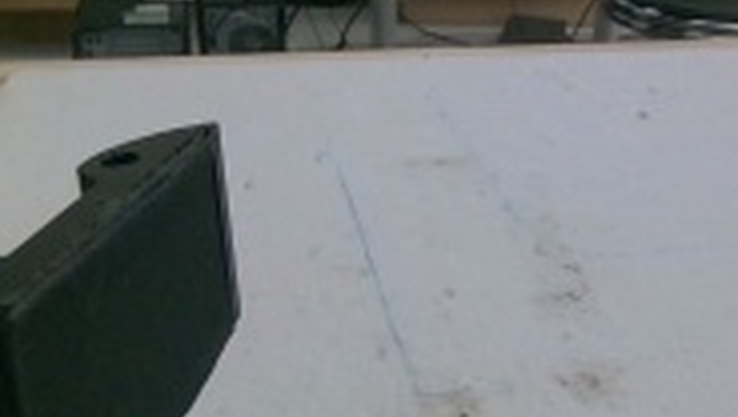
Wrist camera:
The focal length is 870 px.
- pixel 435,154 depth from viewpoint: 13.8 in
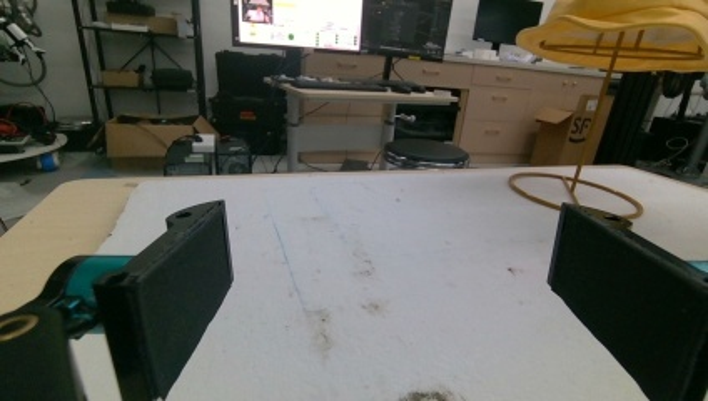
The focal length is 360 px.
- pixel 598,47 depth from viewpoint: 16.5 in
